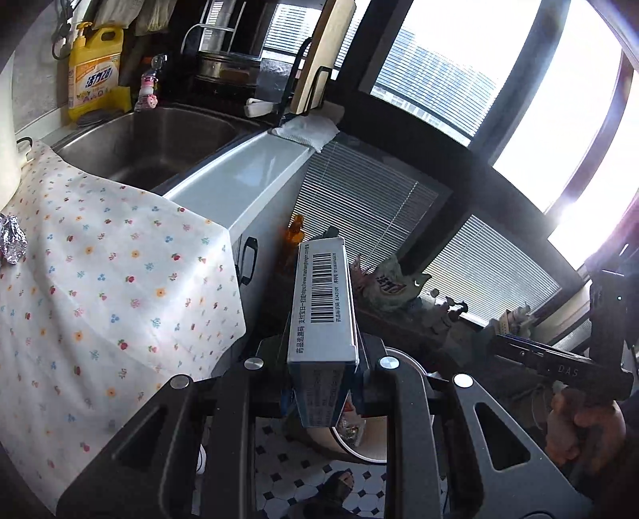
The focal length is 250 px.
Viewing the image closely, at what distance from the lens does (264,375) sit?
74 mm

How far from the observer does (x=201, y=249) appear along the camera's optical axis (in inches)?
7.80

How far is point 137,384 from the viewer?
4.67 inches

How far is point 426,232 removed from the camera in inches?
29.97

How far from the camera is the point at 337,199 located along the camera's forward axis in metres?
0.78

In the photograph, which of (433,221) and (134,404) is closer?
(134,404)

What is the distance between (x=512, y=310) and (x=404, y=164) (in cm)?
87.2

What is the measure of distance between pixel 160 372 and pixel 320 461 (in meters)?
1.00

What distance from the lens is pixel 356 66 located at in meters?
0.48

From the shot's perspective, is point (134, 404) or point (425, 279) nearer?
point (134, 404)

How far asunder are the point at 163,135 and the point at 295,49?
439 millimetres

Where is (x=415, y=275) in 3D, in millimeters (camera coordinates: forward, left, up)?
(796, -331, -67)

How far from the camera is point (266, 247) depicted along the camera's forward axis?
521 mm

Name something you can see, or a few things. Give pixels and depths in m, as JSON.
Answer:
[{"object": "white barcoded carton", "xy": [324, 304], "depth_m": 0.088}]

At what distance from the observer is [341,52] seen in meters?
0.46

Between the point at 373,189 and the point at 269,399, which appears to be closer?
the point at 269,399

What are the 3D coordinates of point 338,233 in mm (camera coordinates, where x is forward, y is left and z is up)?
(786, -62, 72)

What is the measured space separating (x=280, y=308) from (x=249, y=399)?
0.99 meters
